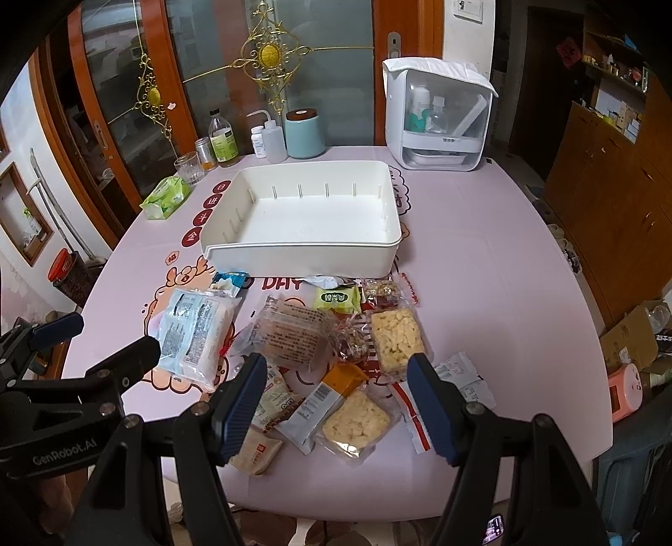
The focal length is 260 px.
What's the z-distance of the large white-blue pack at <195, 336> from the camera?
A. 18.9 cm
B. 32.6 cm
B
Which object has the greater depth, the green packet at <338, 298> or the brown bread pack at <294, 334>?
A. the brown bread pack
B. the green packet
B
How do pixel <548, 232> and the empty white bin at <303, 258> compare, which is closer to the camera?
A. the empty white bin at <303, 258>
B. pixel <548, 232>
A
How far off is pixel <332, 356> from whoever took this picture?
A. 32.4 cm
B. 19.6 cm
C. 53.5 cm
A
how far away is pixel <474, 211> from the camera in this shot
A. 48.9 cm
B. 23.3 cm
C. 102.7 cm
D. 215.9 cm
A
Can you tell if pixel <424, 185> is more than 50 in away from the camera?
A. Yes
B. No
B
